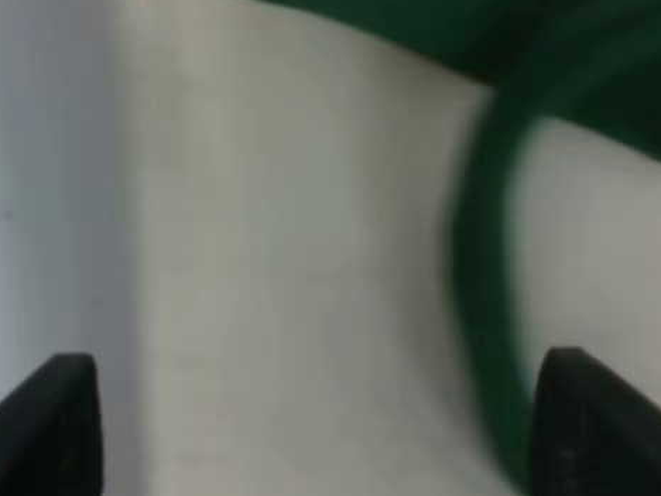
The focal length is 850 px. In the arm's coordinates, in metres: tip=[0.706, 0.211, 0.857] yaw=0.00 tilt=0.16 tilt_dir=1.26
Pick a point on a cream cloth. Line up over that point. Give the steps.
Cream cloth: pixel (298, 284)
Spot straight below the gripper: (281, 206)
Error right in the picture ≈ 0.005 m
Error up in the picture ≈ -0.023 m
Picture right, in the arm's axes = (cos(yaw), sin(yaw)) = (cos(0.00), sin(0.00)) = (1.000, 0.000)
Picture up, in the arm's axes = (-sin(yaw), cos(yaw)) = (0.000, 1.000)
Move = error right × picture right + error up × picture up = 0.005 × (1.000, 0.000) + (-0.023) × (0.000, 1.000) = (0.005, -0.023) m
Goal = tip + move = (0.706, 0.211) + (0.005, -0.023) = (0.711, 0.188) m
Distance to move = √(0.005² + (-0.023)²) = 0.024 m
Lined up to begin with (within 0.02 m)? 0.024 ≥ 0.02, so no
